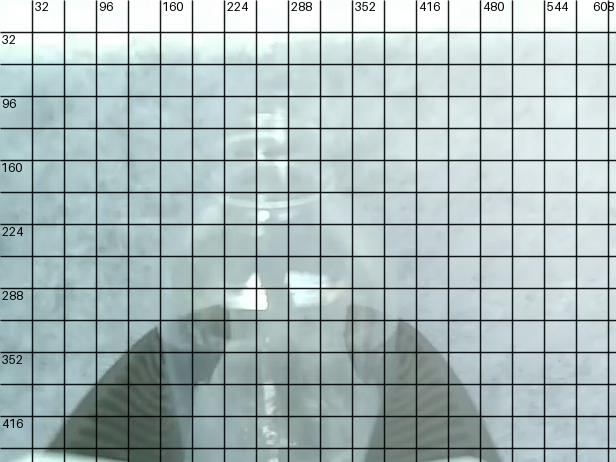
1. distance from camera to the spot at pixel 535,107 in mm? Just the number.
114
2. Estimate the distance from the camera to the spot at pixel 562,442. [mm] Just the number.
155
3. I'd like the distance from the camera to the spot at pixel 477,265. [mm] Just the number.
131
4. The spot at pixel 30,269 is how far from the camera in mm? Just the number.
134
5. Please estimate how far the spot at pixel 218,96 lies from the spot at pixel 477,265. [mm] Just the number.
78
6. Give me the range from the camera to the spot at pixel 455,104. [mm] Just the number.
114
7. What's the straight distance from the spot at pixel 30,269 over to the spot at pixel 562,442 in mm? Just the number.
163
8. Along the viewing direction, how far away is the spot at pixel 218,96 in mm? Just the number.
114
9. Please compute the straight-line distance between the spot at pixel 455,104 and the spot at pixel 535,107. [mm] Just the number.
18
